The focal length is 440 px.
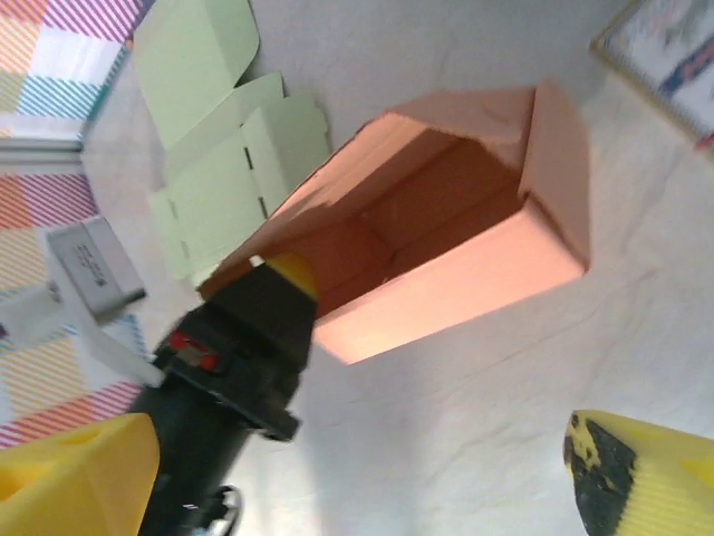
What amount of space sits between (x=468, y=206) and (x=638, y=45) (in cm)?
11.6

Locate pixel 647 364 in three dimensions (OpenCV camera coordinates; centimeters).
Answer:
(15.8, 5.1, 23.3)

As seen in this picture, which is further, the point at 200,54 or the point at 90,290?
the point at 200,54

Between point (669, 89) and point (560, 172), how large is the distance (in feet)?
0.22

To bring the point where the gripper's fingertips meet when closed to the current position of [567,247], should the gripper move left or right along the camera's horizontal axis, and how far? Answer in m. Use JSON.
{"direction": "right", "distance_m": 0.079}

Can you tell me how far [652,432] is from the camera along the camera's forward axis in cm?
7.7

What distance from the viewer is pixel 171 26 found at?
1.381 feet

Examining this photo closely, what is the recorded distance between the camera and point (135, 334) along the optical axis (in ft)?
2.29

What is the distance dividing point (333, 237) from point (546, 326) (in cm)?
14.2

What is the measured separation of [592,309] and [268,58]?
317 mm

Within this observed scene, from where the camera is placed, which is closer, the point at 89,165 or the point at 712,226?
the point at 712,226

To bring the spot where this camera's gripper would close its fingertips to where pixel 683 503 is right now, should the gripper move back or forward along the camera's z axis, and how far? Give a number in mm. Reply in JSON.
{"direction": "back", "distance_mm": 31}

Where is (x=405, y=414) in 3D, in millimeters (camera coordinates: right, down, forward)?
(43, 115, 347)

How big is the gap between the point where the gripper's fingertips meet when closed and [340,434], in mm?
331

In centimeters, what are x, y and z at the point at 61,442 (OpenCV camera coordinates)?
(-5.1, 3.1, 7.7)

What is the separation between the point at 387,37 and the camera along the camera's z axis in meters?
0.30

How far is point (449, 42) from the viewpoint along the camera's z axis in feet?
0.88

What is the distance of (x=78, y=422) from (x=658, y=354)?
2.261ft

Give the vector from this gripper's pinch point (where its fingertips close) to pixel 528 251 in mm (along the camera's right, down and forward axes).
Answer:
(65, -42, 73)

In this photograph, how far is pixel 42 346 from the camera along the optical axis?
613 millimetres

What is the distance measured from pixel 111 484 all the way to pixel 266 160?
0.31 meters

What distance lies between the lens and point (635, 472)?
0.233 ft

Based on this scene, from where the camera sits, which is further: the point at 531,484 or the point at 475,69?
the point at 531,484

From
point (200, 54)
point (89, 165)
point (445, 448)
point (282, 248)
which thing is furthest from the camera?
point (89, 165)

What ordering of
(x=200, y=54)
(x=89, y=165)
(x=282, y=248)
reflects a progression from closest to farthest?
(x=282, y=248) < (x=200, y=54) < (x=89, y=165)

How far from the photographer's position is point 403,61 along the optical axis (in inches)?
11.51

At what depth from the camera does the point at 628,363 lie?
0.781 feet
